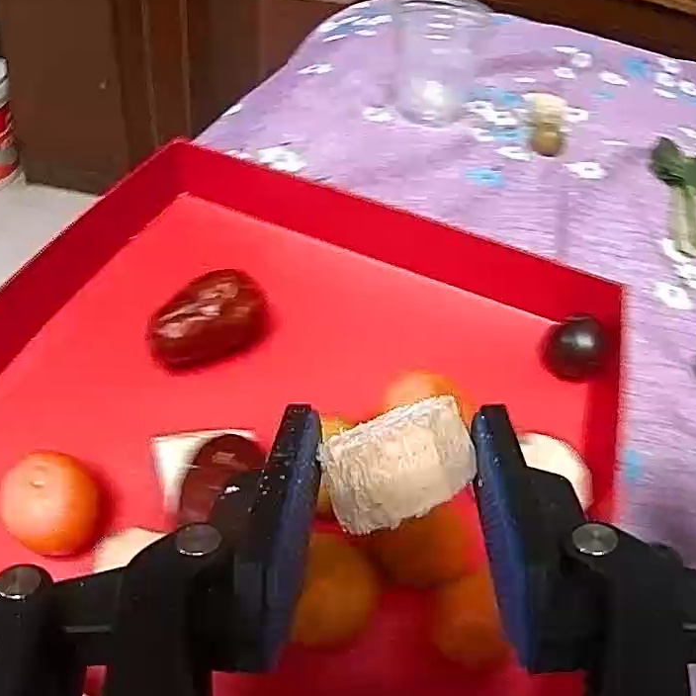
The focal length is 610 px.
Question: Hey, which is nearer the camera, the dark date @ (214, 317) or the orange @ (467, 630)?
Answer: Of the dark date @ (214, 317) and the orange @ (467, 630), the camera is closer to the orange.

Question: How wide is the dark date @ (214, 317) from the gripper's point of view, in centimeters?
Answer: The dark date @ (214, 317) measures 3.2 cm across.

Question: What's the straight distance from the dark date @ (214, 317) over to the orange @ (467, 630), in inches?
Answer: The distance from the dark date @ (214, 317) to the orange @ (467, 630) is 5.6 in.

